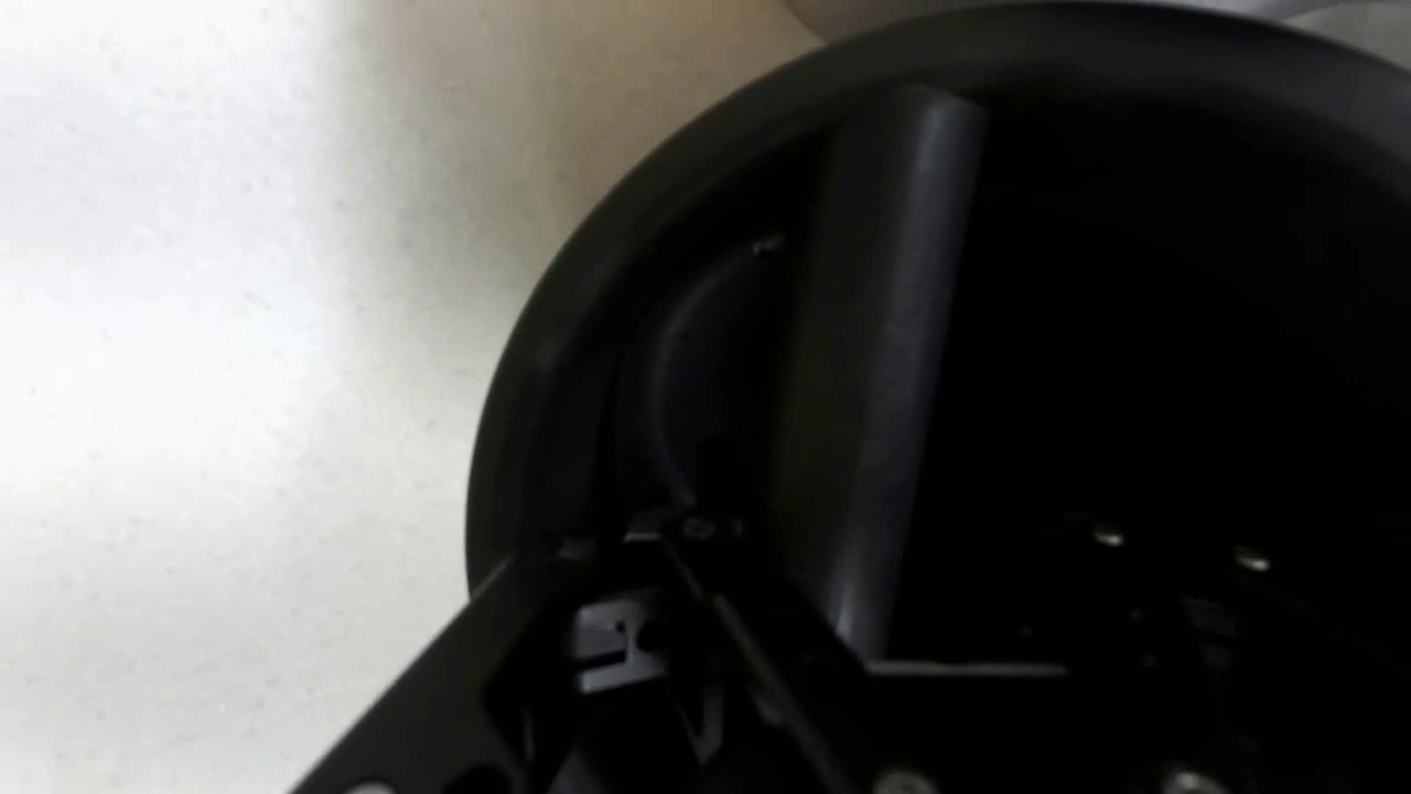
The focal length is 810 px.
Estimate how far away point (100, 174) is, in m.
0.24
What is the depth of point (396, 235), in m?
0.25
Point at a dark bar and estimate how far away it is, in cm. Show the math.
Pixel: (904, 156)
Edges: (789, 353), (935, 380)
Size in the image = √((935 - 789)² + (380 - 353)²) = 148 px
Actual size ≈ 2.3 cm
Distance from the camera = focal length × actual size / size in the image = 810 × 2.3 / 148 = 12.6 cm
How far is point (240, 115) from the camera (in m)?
0.24
